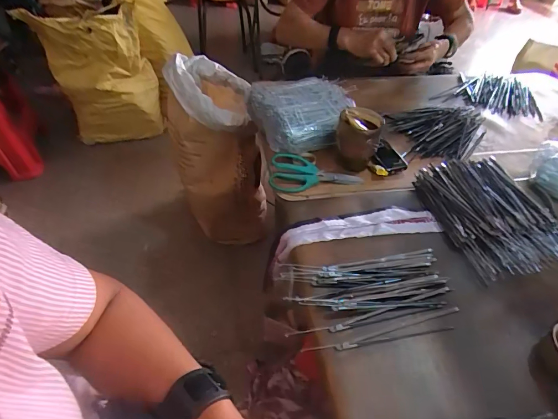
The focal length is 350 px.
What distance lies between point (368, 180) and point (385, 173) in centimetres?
3.7

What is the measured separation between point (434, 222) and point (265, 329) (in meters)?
0.691

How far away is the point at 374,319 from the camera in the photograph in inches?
18.89

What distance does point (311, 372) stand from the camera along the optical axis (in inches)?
30.30

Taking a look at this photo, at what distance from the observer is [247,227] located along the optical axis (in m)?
1.328

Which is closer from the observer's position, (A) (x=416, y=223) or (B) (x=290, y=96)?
(A) (x=416, y=223)

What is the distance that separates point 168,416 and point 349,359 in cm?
25.8

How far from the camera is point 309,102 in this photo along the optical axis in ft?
2.513

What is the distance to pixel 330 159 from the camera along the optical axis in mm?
741

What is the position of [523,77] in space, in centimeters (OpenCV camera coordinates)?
(82.4, -44.5, 113.6)

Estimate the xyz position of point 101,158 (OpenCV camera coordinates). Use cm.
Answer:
(-81.5, -23.3, 169.1)

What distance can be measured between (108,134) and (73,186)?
0.895 feet

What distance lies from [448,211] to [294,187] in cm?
28.5

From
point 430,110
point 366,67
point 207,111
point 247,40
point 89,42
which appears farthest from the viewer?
point 247,40

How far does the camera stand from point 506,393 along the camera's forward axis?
417 millimetres

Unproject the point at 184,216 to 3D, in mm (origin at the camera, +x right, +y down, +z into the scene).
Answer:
(-362, 30, 1393)

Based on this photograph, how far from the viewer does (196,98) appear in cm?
100.3

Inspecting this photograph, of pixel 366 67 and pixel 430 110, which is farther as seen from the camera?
pixel 366 67

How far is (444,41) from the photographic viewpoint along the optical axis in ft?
3.252

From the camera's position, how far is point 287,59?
1.865 meters

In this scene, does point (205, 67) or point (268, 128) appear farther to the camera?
point (205, 67)

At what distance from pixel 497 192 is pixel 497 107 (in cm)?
44.2

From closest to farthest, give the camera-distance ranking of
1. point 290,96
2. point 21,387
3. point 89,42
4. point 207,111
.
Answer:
point 21,387 < point 290,96 < point 207,111 < point 89,42
